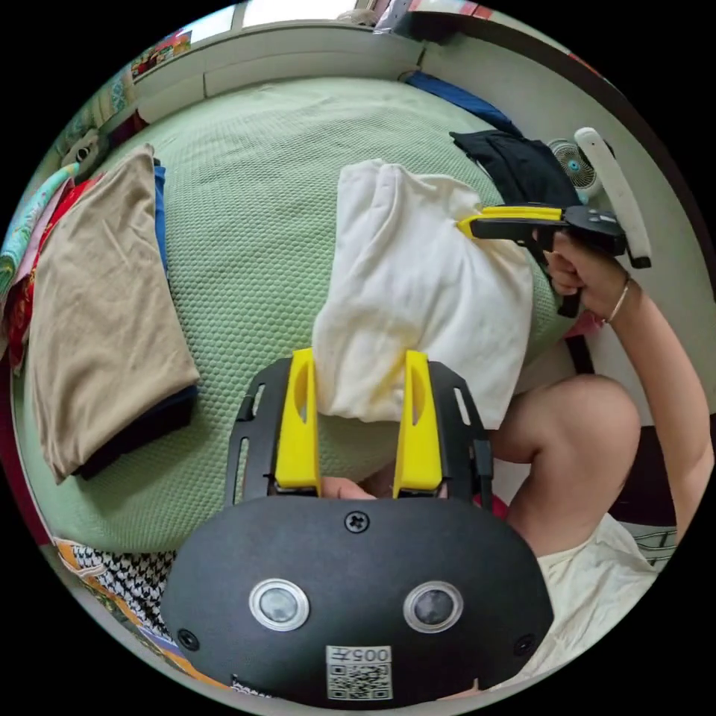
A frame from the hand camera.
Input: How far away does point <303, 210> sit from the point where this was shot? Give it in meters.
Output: about 0.203 metres
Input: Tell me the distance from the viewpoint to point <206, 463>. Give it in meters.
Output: about 0.160 metres
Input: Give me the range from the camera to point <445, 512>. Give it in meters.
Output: about 0.048 metres
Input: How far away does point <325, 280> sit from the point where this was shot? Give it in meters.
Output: about 0.196 metres
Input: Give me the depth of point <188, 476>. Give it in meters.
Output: about 0.151 metres
